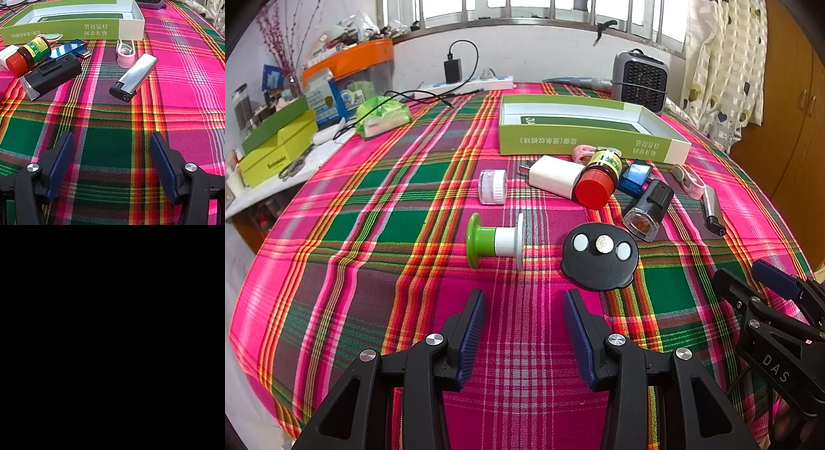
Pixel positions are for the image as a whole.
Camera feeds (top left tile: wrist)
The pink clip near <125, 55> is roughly 2.2 cm across.
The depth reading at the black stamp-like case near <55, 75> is 15.7 cm.
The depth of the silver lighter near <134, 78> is 16.4 cm.
